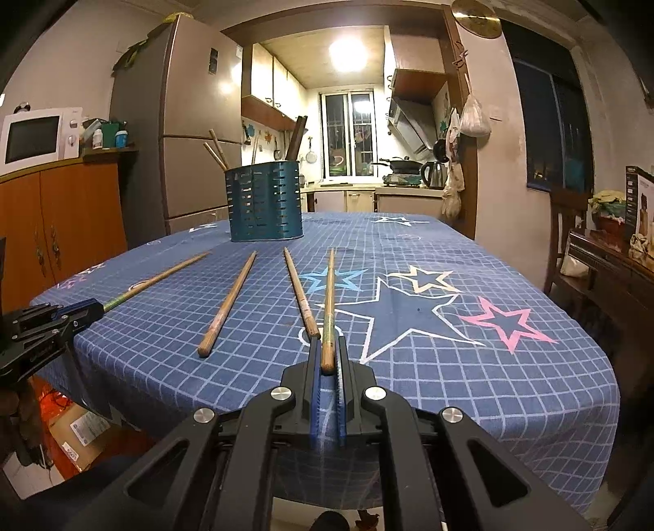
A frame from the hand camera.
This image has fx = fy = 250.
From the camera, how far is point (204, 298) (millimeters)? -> 213
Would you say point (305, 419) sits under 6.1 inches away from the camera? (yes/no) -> Yes.
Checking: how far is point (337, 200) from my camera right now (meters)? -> 3.004
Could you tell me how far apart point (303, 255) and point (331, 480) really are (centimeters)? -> 27.5
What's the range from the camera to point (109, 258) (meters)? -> 0.770
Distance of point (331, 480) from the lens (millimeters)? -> 82
